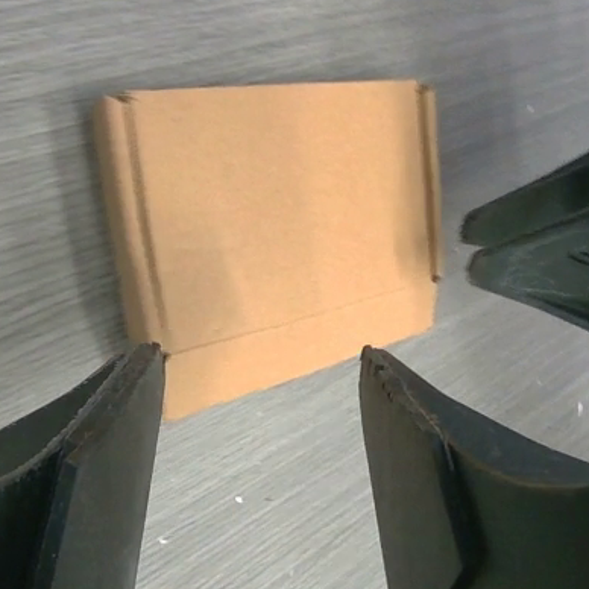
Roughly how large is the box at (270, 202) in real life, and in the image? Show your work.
True size ≈ 10.6 cm
Edge pixels: (263, 86), (282, 382)
Apparent size = √((282 − 263)² + (382 − 86)²) = 297 px
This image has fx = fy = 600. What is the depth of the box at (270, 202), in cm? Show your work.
Distance = focal length × true size ÷ apparent size = 600 × 10.6 ÷ 297 = 21.4 cm
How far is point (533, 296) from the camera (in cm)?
22.1
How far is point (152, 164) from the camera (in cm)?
18.0
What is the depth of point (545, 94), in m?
0.325
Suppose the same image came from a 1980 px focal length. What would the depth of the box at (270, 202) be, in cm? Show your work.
Distance = focal length × true size ÷ apparent size = 1980 × 10.6 ÷ 297 = 70.7 cm
